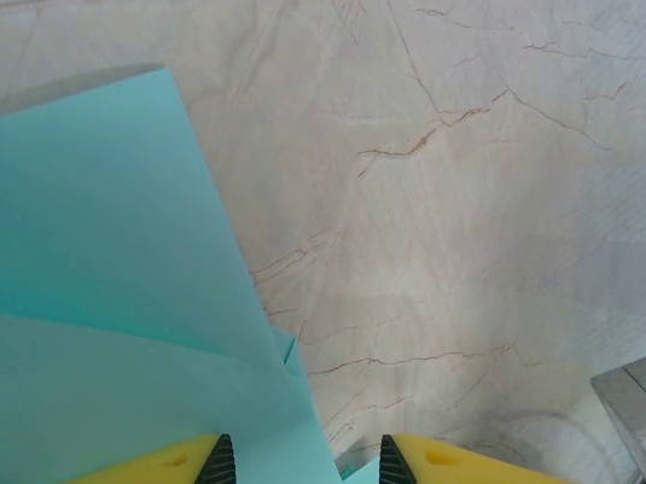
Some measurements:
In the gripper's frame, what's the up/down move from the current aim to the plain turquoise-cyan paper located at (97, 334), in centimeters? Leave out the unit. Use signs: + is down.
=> -3.1
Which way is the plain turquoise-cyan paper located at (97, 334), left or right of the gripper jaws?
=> left
